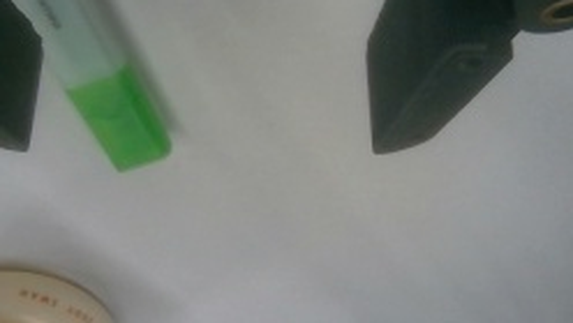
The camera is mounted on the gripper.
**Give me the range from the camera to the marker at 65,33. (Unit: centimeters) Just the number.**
16

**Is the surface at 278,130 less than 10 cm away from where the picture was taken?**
no

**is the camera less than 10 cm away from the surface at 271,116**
no

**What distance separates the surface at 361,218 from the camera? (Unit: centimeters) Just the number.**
24

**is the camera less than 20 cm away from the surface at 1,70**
yes

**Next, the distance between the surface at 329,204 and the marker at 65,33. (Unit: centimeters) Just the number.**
13

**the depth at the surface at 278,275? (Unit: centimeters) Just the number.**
26

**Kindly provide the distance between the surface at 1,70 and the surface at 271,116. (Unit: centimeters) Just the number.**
12

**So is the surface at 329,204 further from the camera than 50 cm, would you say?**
no

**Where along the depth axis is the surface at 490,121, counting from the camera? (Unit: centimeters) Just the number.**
21

